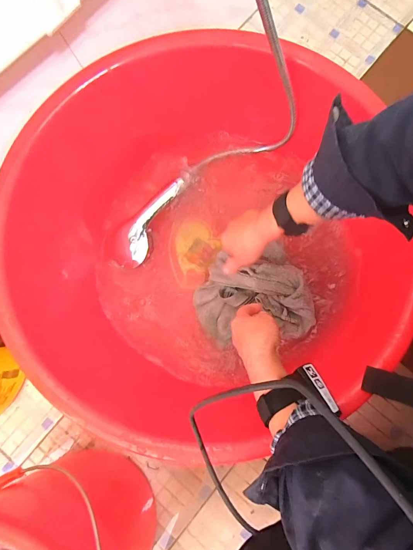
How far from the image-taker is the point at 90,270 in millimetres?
601

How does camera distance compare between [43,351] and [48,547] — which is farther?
[43,351]

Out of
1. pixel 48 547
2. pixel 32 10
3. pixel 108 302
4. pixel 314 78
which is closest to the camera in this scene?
pixel 48 547

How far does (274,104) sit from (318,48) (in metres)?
0.257

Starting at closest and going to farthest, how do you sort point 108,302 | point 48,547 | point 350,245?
1. point 48,547
2. point 350,245
3. point 108,302

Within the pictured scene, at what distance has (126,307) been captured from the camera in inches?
23.33

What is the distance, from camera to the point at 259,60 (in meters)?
0.468

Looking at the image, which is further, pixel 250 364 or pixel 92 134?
pixel 92 134

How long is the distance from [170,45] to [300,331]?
50.2 cm

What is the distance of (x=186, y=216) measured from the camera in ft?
1.987

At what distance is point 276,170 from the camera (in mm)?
592

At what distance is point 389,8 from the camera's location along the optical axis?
632mm

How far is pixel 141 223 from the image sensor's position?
2.081 ft

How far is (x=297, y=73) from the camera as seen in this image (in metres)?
0.444

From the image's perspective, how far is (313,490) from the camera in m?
0.229

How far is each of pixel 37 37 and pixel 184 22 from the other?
0.281m

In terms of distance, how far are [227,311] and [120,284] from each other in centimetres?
21.0

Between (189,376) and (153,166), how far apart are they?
1.366 feet

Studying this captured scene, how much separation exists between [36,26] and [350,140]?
38.1 centimetres

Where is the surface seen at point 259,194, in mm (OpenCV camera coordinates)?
(106, -153, 572)

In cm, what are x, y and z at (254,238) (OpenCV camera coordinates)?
(7.3, -5.3, 43.1)

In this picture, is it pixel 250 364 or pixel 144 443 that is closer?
pixel 250 364

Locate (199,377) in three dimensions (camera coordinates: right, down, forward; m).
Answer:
(-0.006, 0.181, 0.544)
